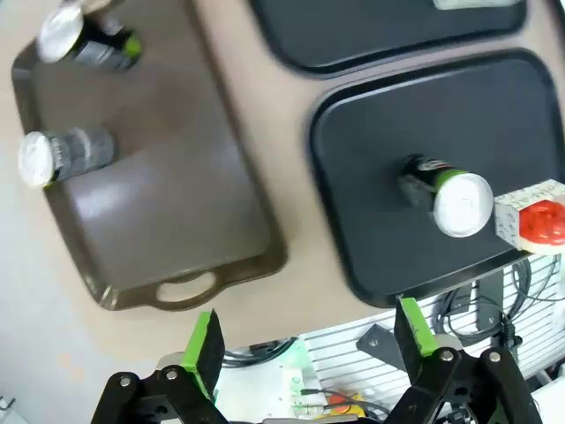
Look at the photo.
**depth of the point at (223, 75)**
307 mm

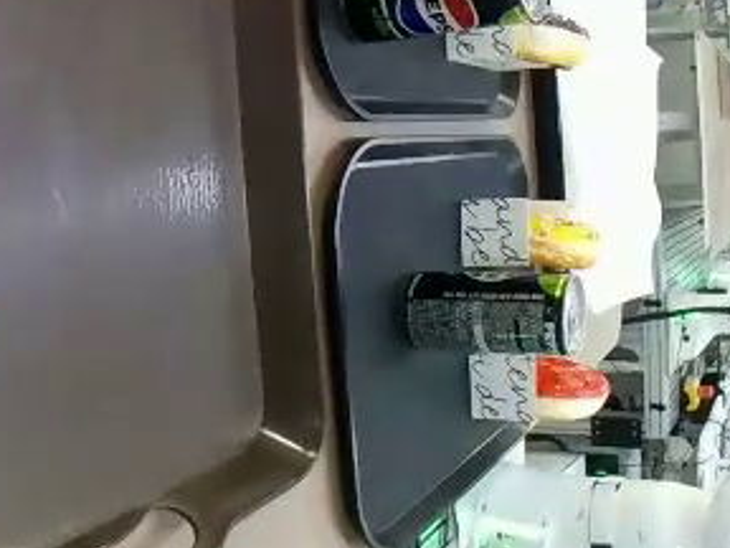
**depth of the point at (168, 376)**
395 mm

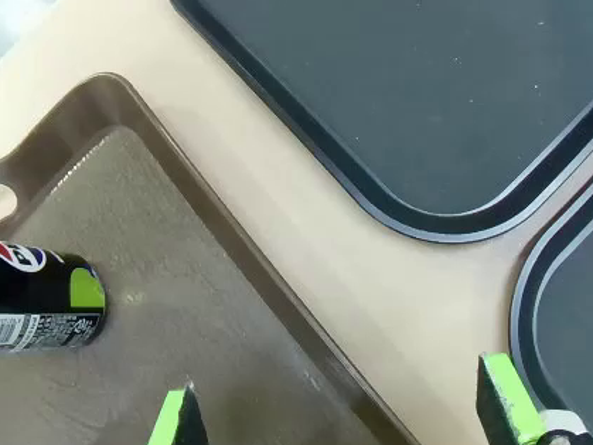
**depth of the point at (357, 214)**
247 mm

